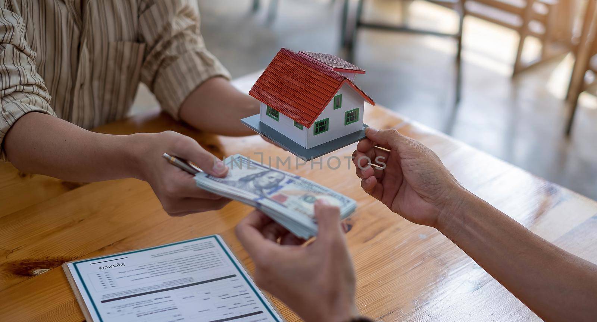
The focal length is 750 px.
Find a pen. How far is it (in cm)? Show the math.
Position in the image: (183, 164)
Endpoints: (162, 154), (200, 171)
Size in pixels = √((200 - 162)² + (171 - 154)²) = 42 px
True size ≈ 4.4 cm
Depth = focal length · true size / size in pixels = 750 · 4.4 / 42 = 78.6 cm
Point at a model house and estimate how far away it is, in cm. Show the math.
Position in the image: (310, 100)
Endpoints: (253, 85), (362, 114)
Size in pixels = √((362 - 253)² + (114 - 85)²) = 113 px
True size ≈ 12.3 cm
Depth = focal length · true size / size in pixels = 750 · 12.3 / 113 = 81.6 cm
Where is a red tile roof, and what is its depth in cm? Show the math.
Position in the image: (299, 86)
Endpoints: (255, 83), (374, 103)
Size in pixels = √((374 - 255)² + (103 - 83)²) = 121 px
True size ≈ 13.1 cm
Depth = focal length · true size / size in pixels = 750 · 13.1 / 121 = 81.2 cm
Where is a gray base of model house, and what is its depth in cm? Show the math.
Position in the image: (298, 147)
Endpoints: (240, 121), (363, 138)
Size in pixels = √((363 - 240)² + (138 - 121)²) = 124 px
True size ≈ 13.7 cm
Depth = focal length · true size / size in pixels = 750 · 13.7 / 124 = 82.9 cm
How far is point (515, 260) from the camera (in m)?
0.779
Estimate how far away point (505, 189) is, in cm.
97.4
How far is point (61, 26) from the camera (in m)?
0.930
